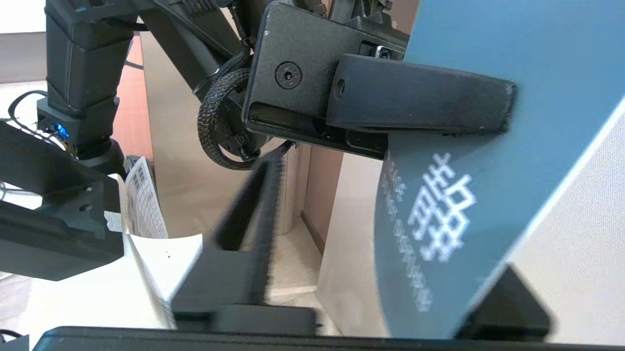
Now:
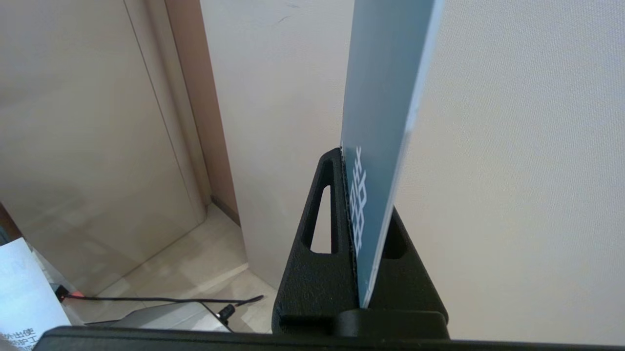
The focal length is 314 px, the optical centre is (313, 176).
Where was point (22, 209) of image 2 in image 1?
[164, 177]
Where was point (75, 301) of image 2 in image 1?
hidden
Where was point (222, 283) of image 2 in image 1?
[287, 296]
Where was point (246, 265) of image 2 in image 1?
[314, 288]
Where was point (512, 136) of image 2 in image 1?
out of view
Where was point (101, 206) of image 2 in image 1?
[216, 192]
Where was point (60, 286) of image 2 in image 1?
hidden
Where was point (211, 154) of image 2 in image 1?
[316, 175]
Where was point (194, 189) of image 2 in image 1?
[290, 201]
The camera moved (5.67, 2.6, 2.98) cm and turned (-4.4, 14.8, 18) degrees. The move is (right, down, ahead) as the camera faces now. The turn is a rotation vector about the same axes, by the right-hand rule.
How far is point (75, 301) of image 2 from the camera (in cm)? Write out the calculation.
Same point in image 1: hidden, so can't triangulate
Depth by eye ≈ 93.2 cm
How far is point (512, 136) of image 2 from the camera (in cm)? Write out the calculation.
Same point in image 1: out of view, so can't triangulate
Depth by eye ≈ 31.1 cm
